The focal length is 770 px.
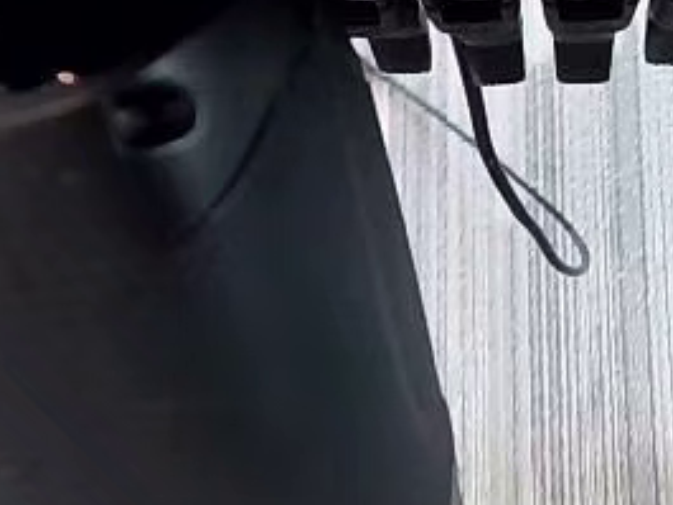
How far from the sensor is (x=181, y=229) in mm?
54

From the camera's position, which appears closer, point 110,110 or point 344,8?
point 110,110

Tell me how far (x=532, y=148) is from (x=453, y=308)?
0.499 feet

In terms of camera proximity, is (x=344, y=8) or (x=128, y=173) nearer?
(x=128, y=173)

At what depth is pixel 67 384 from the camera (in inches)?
2.29

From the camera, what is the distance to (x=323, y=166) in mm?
63

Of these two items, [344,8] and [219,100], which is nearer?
[219,100]

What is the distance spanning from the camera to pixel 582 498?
22.98 inches

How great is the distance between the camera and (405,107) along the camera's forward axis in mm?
693

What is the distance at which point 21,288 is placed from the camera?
54 mm

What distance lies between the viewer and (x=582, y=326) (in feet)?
1.930

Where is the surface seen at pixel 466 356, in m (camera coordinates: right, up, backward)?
(0.110, -0.087, -0.646)

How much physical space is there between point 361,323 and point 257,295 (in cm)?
1.3

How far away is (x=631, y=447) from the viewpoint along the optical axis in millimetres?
563

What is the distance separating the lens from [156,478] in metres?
0.062

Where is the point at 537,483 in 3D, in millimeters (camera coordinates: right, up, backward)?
(159, -182, -606)

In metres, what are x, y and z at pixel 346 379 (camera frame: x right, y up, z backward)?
(0.001, -0.010, -0.067)

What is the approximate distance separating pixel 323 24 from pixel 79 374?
1.26 inches

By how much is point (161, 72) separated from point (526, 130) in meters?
0.603

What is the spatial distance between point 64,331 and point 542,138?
598 millimetres
